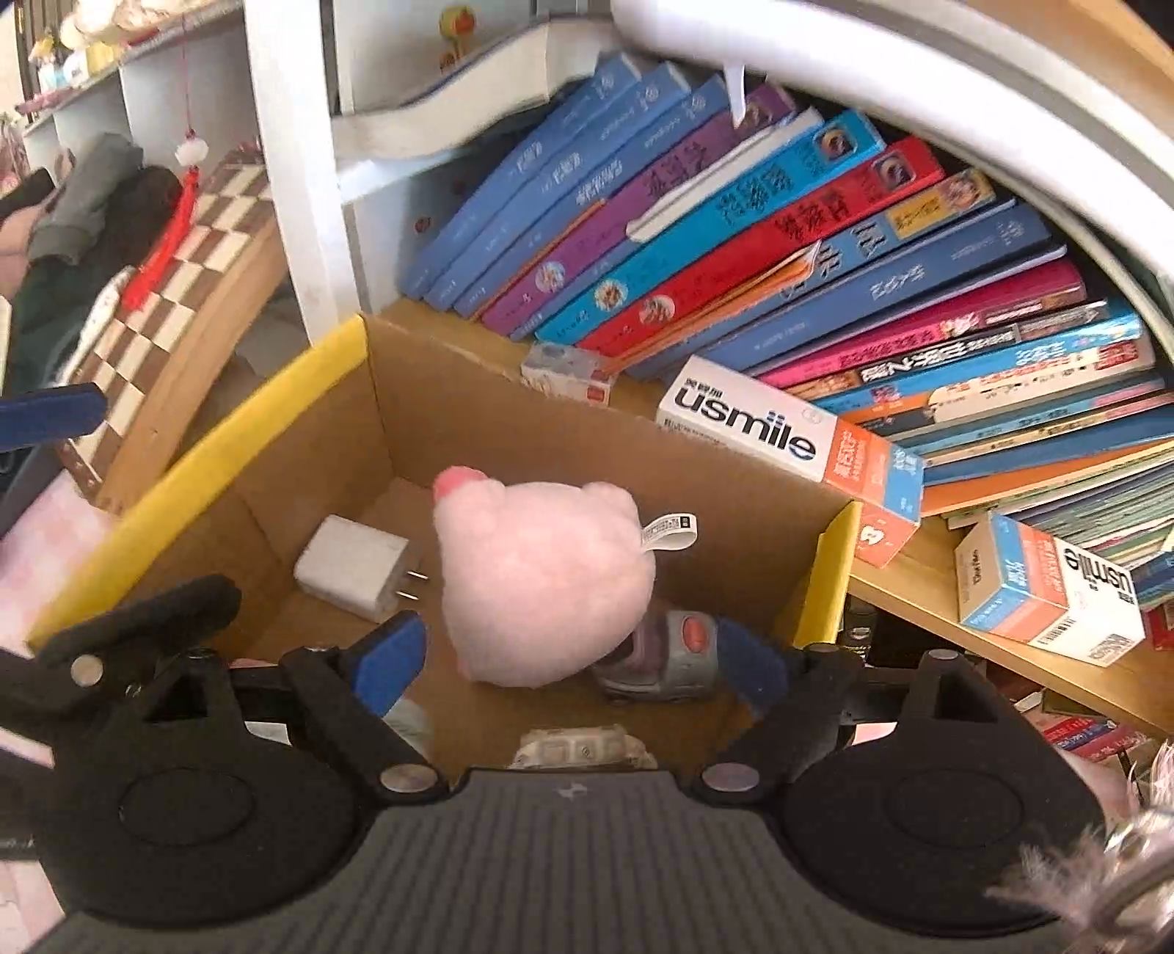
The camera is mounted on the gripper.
Operator: If this scene were split into depth-ordered layers for compositing, would the layer for the white charger sit below the layer for the pink plush pig?
Robot: Yes.
Operator: If this picture were rotated 180 degrees, would the pink plush pig end up to the left or right of the white charger?
Robot: Left.
Operator: Between the claim that the white charger is further left than the pink plush pig and the claim that the pink plush pig is further left than the white charger, which is mistaken, the first claim or the second claim?
Robot: The second claim.
